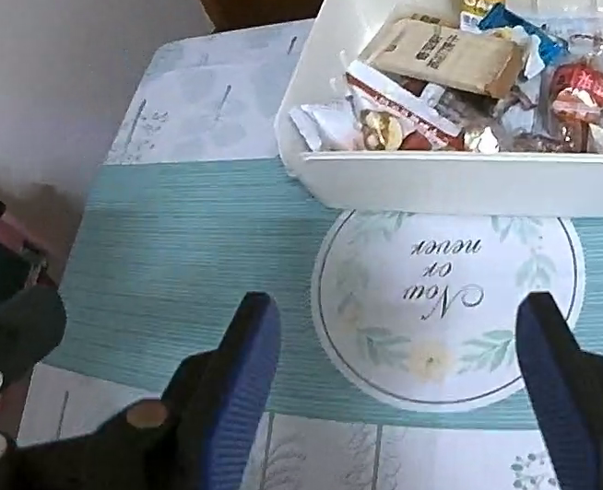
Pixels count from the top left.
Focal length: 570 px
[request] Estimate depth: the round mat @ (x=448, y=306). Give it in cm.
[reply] 39.3 cm
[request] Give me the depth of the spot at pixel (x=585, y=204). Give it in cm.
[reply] 35.8 cm
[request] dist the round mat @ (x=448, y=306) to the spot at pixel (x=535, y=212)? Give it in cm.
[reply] 9.4 cm
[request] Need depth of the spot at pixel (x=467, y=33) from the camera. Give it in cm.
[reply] 42.4 cm
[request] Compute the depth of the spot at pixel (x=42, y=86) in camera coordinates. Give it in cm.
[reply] 110.1 cm
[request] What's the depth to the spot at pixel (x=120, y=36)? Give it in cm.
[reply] 130.8 cm
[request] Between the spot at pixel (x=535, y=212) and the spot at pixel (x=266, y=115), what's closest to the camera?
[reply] the spot at pixel (x=535, y=212)
